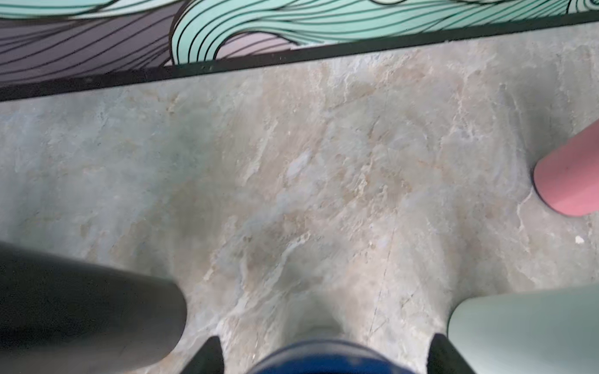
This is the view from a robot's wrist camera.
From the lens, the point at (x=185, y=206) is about 0.30 m away.
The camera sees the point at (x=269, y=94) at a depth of 0.34 m.
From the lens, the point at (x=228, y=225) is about 0.29 m away.
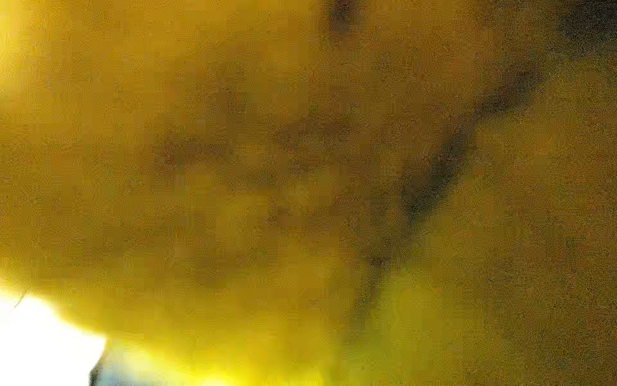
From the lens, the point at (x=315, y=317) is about 0.03 m away.
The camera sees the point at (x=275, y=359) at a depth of 0.03 m.
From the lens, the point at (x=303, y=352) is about 0.03 m away.
